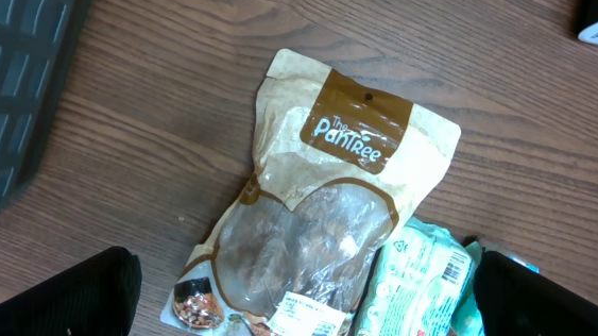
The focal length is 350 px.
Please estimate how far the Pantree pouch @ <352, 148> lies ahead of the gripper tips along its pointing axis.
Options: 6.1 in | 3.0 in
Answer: 6.1 in
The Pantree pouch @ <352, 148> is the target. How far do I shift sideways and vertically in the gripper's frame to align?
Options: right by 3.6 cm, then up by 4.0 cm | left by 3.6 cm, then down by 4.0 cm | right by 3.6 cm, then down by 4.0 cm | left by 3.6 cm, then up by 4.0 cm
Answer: right by 3.6 cm, then down by 4.0 cm
